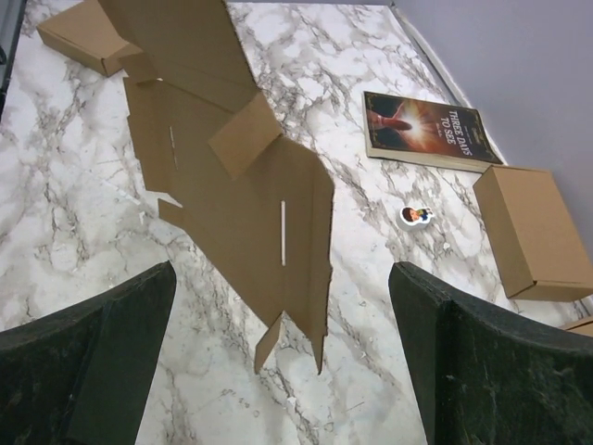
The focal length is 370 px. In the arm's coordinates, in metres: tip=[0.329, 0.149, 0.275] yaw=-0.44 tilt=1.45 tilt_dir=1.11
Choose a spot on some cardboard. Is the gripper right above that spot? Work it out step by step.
Cardboard: at (254, 192)
Where the gripper would land: (247, 381)
Offset right in the image ≈ -0.011 m
Offset up in the image ≈ 0.087 m
Image right, in the arm's axes = (cos(yaw), sin(yaw)) = (cos(-0.44), sin(-0.44)) = (0.905, -0.426)
Image up, in the arm's axes = (-sin(yaw), cos(yaw)) = (0.426, 0.905)
Move = offset right * image right + offset up * image up = -0.011 * (0.905, -0.426) + 0.087 * (0.426, 0.905) = (0.027, 0.083) m
New position = tip + move = (0.329, 0.149) + (0.027, 0.083) = (0.356, 0.232) m
Length of the move = sqrt(0.027^2 + 0.083^2) = 0.087 m
Lined up (within 0.02 m)? 0.087 >= 0.02, so no
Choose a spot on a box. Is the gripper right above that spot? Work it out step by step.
Box: at (540, 255)
Where the gripper would land: (247, 381)
Offset right in the image ≈ 0.344 m
Offset up in the image ≈ 0.136 m
Image right, in the arm's axes = (cos(yaw), sin(yaw)) = (cos(-0.44), sin(-0.44)) = (0.905, -0.426)
Image up, in the arm's axes = (-sin(yaw), cos(yaw)) = (0.426, 0.905)
Move = offset right * image right + offset up * image up = 0.344 * (0.905, -0.426) + 0.136 * (0.426, 0.905) = (0.369, -0.023) m
New position = tip + move = (0.329, 0.149) + (0.369, -0.023) = (0.698, 0.126) m
Length of the move = sqrt(0.369^2 + (-0.023)^2) = 0.370 m
Lined up (within 0.02 m)? 0.370 >= 0.02, so no
